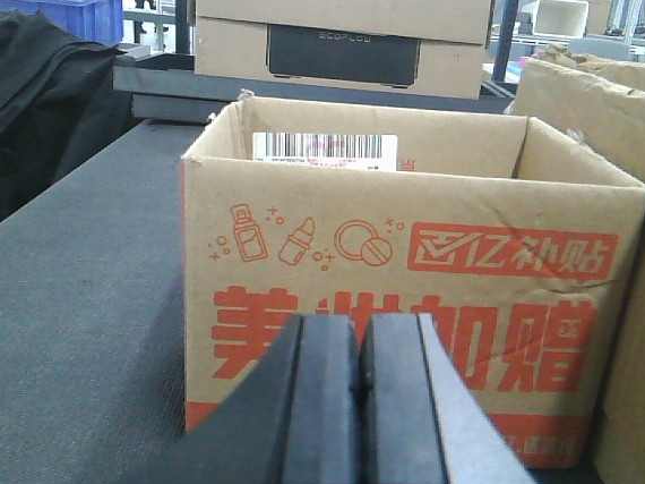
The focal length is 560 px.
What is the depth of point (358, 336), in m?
0.258
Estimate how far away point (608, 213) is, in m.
0.237
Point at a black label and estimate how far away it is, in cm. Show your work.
Location: (343, 56)
Edge pixels: (267, 49), (416, 62)
Apparent size = sqrt((416 - 267)**2 + (62 - 49)**2) = 150 px
Real size ~ 24.4 cm
Distance from the camera = focal length * real size / apparent size = 560 * 24.4 / 150 = 91.1 cm
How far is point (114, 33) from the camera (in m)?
1.779
